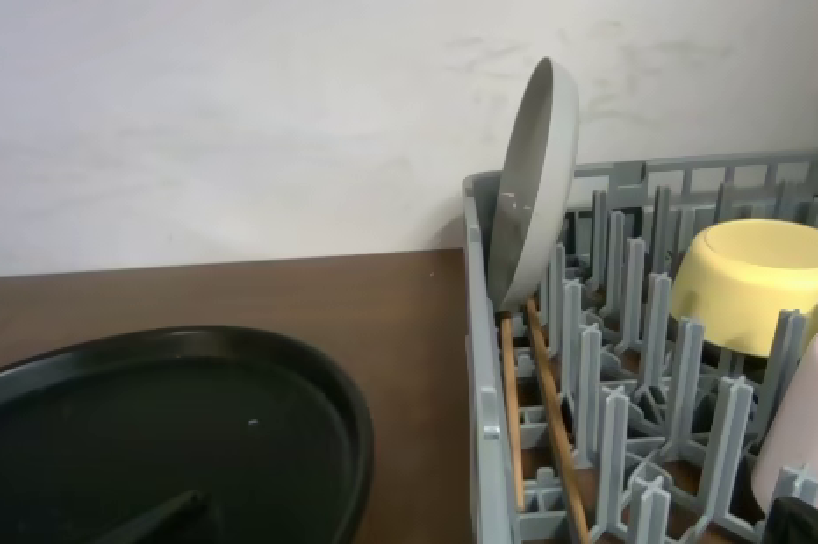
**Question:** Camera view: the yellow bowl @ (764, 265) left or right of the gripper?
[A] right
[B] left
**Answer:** A

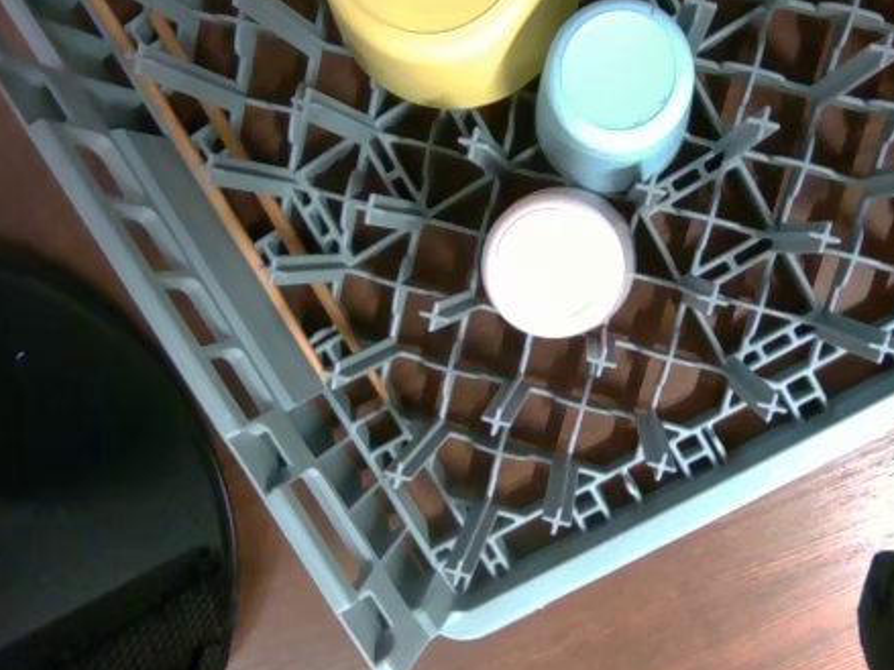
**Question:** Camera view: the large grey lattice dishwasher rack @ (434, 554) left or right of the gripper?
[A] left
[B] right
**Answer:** A

